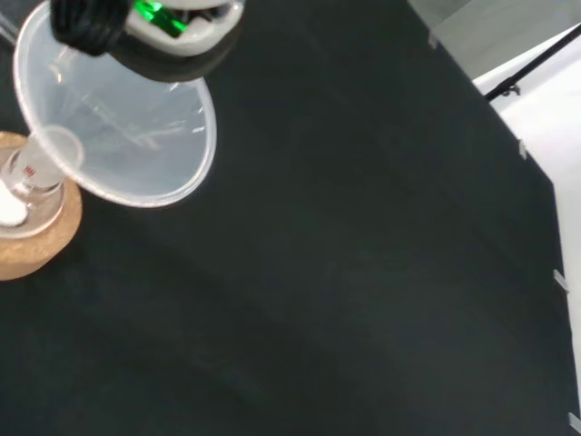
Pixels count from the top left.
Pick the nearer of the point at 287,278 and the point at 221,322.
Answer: point at 221,322
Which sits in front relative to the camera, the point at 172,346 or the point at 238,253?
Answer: point at 172,346
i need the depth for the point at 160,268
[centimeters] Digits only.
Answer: 39.1
